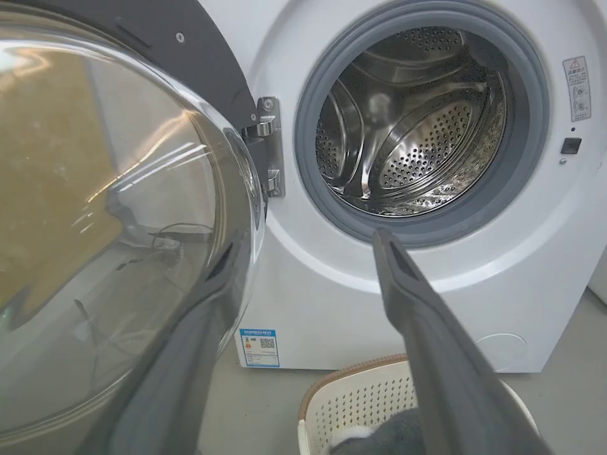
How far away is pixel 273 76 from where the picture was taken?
388 mm

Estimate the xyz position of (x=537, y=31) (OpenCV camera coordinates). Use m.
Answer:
(0.274, -0.230, 0.330)

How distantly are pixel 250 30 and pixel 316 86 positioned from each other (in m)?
0.10

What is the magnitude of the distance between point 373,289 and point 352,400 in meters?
0.18

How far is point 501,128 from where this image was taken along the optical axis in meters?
0.42

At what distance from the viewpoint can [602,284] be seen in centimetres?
75.3

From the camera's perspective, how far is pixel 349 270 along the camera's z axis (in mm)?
515

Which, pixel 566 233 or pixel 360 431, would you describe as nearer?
pixel 566 233

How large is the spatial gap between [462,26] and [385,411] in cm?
59.2

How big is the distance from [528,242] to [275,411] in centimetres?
53.6

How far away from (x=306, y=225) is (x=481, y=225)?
0.886ft

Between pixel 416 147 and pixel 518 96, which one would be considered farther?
pixel 416 147

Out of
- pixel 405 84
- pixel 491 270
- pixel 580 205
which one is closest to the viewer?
pixel 580 205

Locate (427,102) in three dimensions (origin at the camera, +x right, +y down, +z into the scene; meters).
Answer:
(0.290, -0.296, 0.702)

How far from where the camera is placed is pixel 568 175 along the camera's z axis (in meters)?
0.41

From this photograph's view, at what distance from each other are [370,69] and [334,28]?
0.37m

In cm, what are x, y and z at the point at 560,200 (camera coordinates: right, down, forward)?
(37.6, -3.9, 42.4)

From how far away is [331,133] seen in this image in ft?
2.52

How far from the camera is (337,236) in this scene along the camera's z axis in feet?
1.61

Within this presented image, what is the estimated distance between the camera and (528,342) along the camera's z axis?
1.779 ft

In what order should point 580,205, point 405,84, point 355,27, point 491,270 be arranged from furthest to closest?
point 405,84 → point 491,270 → point 580,205 → point 355,27

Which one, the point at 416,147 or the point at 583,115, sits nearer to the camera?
the point at 583,115

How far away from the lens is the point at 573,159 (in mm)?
394
